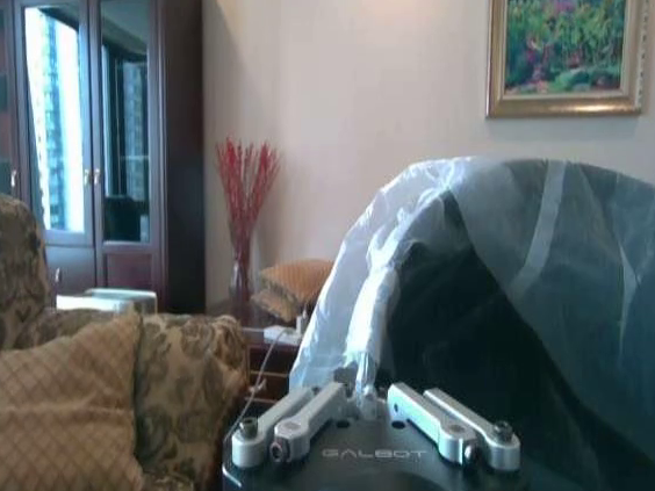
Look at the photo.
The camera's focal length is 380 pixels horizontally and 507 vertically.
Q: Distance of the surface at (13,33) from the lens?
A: 7.7 feet
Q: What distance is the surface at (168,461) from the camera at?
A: 3.0 feet
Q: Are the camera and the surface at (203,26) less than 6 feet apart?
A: no
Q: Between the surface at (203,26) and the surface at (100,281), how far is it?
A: 4.5 feet
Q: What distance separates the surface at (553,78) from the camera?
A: 6.7 feet
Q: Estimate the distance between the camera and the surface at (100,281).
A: 7.3 feet
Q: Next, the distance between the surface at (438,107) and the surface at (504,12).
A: 1.7 feet
